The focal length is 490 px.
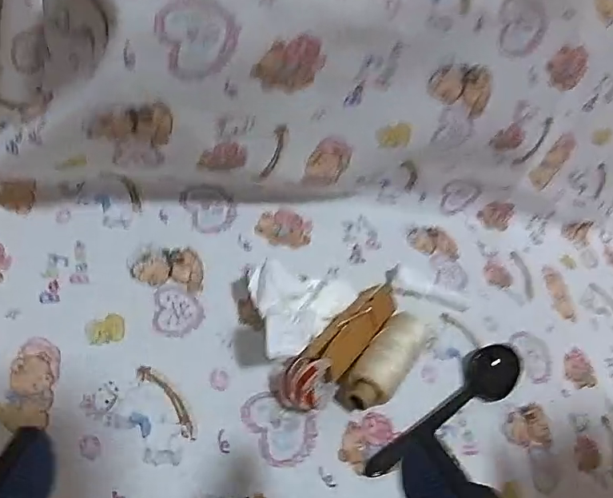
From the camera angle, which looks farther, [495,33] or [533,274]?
[533,274]

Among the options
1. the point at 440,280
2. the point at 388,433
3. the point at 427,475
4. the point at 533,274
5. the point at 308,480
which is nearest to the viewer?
the point at 427,475

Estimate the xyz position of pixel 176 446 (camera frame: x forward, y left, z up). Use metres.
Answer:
(0.184, 0.052, -0.081)

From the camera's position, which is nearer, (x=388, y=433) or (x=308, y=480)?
(x=308, y=480)

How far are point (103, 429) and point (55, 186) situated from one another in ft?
0.445

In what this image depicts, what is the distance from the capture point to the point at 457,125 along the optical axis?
10.16 inches

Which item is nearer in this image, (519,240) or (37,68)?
(37,68)

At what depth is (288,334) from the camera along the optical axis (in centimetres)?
20.6

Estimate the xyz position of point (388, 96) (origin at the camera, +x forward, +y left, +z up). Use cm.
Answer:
(24.1, -4.3, 7.8)

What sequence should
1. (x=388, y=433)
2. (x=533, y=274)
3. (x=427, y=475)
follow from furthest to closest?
1. (x=533, y=274)
2. (x=388, y=433)
3. (x=427, y=475)

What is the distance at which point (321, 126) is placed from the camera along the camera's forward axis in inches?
9.54

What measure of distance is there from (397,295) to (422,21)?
147 millimetres

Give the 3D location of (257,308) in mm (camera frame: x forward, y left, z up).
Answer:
(219, 22, -27)

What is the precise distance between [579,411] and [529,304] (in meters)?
0.079

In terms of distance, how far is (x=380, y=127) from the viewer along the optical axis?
0.831 ft

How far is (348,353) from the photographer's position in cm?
21.6

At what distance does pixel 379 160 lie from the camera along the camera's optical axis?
270 mm

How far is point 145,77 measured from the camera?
178 millimetres

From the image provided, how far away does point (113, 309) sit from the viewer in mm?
217

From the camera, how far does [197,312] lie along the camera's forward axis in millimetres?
230

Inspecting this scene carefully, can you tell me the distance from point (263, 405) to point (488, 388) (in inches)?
4.82

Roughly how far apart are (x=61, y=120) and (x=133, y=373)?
4.53 inches

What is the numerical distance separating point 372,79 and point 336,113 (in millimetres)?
25
